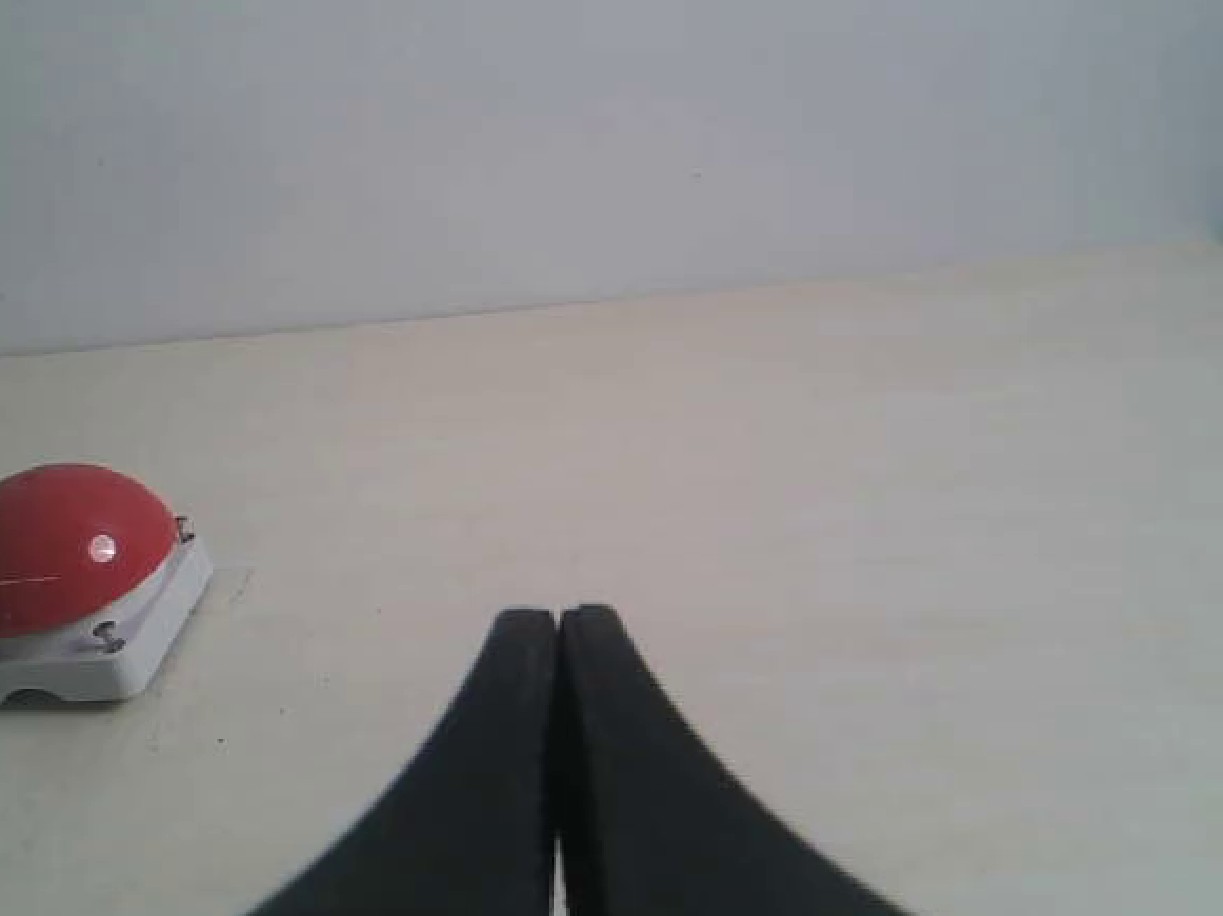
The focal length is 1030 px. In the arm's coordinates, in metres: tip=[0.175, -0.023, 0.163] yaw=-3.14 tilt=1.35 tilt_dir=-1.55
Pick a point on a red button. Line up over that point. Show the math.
Red button: pixel (45, 561)
Spot straight below the gripper: below the picture
Gap right in the picture ~ -0.198 m
Gap up in the picture ~ 0.210 m
Picture right, in the arm's axes = (cos(yaw), sin(yaw)) = (cos(-3.14), sin(-3.14)) = (-1.000, -0.002)
Picture up, in the arm's axes = (-sin(yaw), cos(yaw)) = (0.002, -1.000)
Move = gap right * picture right + gap up * picture up = -0.198 * (-1.000, -0.002) + 0.210 * (0.002, -1.000) = (0.198, -0.210) m
New position = tip + move = (0.175, -0.023) + (0.198, -0.210) = (0.373, -0.233) m
Distance to move = sqrt(0.198**2 + (-0.210)**2) = 0.289 m
Already lined up (within 0.02 m)? 0.289 >= 0.02, so no
